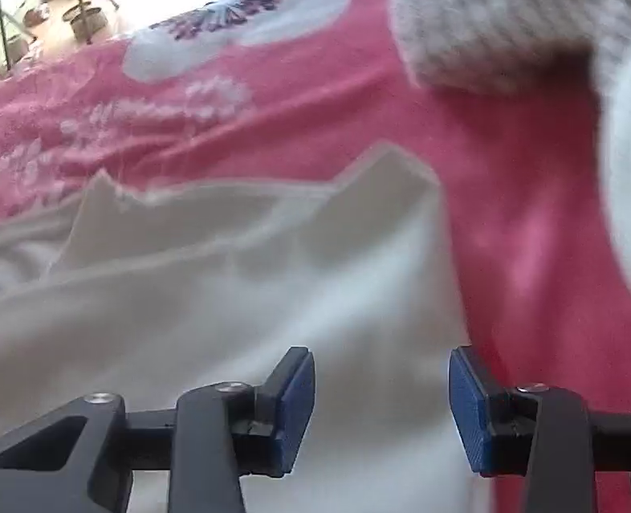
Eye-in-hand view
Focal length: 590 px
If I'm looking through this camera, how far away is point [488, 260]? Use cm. 25.7
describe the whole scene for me A pale cloth lies on a pink fabric with white floral patterns, with two dark gripper fingers with blue pads reaching in from the bottom. A grey textured item that looks knitted sits at the top right. At the top left there's a glimpse of a bright background beyond the fabric.
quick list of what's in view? White cloth, pink patterned fabric, grey knitted-looking item, gripper fingers
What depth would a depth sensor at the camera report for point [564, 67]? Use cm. 31.0
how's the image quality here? Soft and a bit blurry, bright at top left
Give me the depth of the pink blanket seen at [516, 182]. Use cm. 28.1
